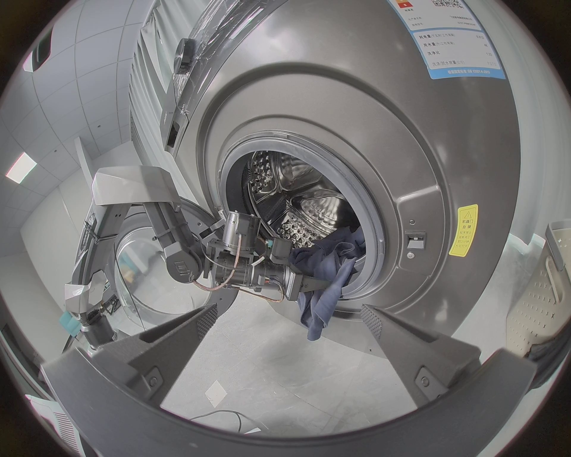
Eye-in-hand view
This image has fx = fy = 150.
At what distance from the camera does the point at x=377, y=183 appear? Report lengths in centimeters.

~12.9 cm

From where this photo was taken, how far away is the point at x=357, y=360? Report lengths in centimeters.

~36.9 cm

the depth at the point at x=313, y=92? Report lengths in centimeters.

~10.7 cm

